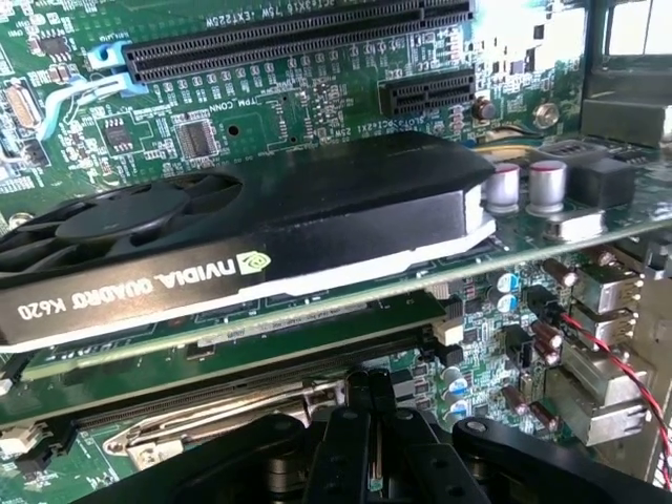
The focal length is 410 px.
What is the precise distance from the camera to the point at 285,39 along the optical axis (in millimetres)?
101

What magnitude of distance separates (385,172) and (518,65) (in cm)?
8.1

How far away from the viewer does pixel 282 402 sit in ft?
0.53

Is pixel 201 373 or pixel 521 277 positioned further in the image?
pixel 521 277

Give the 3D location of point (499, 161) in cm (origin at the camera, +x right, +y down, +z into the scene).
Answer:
(3.5, -2.0, 8.8)

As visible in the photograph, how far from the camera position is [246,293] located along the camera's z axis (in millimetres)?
63

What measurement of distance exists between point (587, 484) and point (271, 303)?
67 mm

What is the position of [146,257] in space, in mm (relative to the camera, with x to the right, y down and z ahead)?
(-27, 0, 59)

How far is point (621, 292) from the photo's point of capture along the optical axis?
15.2cm

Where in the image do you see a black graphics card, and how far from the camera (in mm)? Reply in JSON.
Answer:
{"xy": [264, 226], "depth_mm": 60}

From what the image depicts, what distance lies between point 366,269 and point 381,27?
72 mm

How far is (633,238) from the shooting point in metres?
0.15

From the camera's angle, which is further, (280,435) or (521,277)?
(521,277)

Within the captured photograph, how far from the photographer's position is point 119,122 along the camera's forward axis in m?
0.11

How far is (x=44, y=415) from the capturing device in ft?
0.37

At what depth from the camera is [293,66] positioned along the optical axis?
0.11m

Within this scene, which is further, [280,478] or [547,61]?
[547,61]

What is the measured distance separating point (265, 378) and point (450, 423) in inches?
3.54
